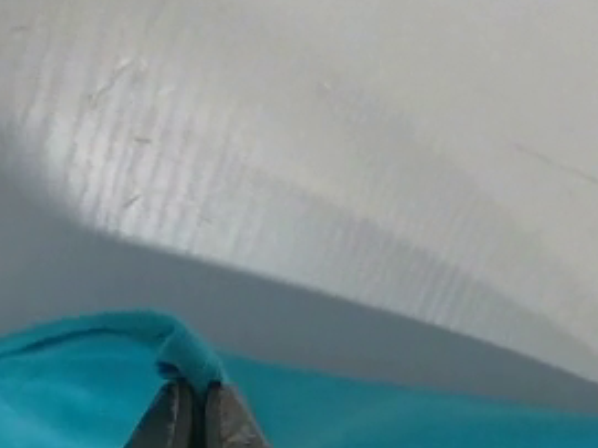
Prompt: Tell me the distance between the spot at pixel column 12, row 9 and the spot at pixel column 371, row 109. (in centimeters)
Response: Roughly 10.0 cm.

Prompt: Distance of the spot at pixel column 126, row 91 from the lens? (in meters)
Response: Roughly 0.215 m from the viewpoint.

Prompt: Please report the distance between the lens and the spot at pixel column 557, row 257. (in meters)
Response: 0.292 m, roughly.

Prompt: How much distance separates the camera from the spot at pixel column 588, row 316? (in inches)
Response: Roughly 12.1 in from the viewpoint.

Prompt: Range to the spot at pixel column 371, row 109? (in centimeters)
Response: It's roughly 24.7 cm from the lens.

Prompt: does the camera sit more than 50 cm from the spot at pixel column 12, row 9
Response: No

